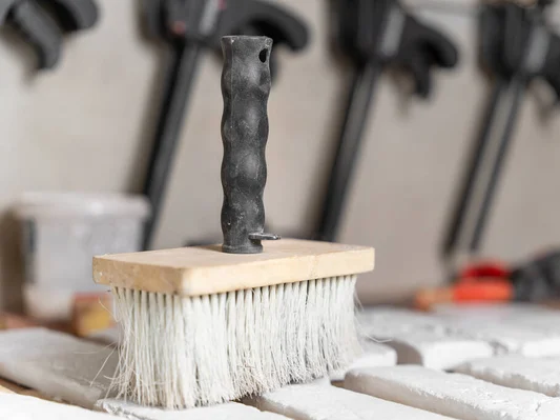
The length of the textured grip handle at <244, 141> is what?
It's 12.4 centimeters long.

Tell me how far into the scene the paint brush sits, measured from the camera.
Around 68.1 centimeters.

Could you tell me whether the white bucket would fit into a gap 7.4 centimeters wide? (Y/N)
N

